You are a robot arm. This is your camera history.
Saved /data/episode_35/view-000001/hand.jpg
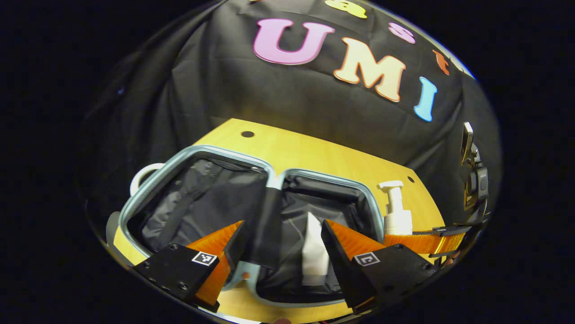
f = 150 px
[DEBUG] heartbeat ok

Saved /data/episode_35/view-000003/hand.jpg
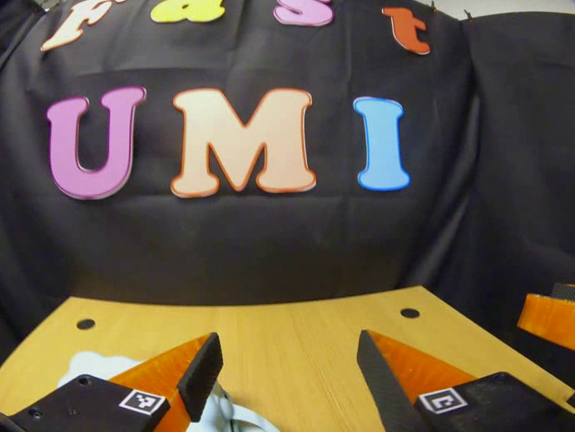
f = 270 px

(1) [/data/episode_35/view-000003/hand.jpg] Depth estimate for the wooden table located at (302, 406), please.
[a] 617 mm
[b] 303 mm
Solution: b
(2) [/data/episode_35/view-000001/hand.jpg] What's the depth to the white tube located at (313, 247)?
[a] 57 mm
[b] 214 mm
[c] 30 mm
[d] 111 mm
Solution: b
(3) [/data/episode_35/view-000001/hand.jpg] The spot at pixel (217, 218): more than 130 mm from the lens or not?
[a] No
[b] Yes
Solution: b
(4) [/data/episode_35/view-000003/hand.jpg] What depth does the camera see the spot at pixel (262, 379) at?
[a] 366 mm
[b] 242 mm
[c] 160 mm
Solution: a
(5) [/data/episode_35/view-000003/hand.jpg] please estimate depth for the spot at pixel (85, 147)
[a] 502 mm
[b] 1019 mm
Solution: a
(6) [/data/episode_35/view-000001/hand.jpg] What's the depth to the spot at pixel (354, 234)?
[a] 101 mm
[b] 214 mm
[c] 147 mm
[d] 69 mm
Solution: a
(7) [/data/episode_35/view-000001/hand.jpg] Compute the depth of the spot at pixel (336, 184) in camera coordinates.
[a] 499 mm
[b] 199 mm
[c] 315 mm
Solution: c
